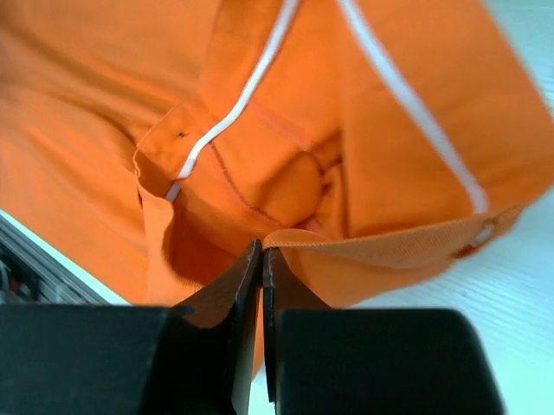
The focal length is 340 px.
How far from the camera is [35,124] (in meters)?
0.502

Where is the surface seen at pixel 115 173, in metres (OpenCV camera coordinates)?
(-0.197, -0.048, 0.410)

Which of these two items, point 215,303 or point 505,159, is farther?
point 505,159

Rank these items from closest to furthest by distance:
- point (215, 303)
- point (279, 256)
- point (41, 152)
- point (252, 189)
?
point (215, 303) → point (279, 256) → point (252, 189) → point (41, 152)

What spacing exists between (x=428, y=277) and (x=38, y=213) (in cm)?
59.8

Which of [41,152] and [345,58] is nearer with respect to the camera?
[345,58]

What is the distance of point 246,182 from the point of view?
257 mm

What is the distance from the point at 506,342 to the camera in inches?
8.85

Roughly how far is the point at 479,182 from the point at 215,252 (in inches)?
7.99

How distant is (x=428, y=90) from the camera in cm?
18.4

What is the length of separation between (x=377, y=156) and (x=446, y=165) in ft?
0.128

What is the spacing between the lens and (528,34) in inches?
7.60

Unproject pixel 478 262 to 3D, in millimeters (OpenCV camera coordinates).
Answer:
(136, 34, 227)

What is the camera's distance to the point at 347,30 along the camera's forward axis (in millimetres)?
196

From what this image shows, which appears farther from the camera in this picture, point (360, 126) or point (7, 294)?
point (7, 294)

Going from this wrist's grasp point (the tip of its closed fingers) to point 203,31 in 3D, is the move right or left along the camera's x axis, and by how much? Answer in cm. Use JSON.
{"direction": "left", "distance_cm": 5.8}

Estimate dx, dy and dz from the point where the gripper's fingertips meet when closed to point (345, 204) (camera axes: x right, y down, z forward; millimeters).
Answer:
(55, -22, 94)

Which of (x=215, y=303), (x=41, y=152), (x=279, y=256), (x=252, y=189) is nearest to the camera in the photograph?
(x=215, y=303)

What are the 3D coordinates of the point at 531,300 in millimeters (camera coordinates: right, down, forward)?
(162, 56, 214)

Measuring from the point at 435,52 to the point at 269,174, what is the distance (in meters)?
0.128

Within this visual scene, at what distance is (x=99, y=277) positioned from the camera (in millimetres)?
482

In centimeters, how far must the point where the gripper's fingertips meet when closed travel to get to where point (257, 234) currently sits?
11.9

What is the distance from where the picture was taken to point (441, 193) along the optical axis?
201 millimetres

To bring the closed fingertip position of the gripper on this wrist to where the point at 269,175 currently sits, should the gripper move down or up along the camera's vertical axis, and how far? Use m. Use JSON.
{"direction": "up", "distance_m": 0.044}

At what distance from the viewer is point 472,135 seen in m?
0.185

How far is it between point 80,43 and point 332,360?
0.495 m

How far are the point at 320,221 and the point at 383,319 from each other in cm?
23.1
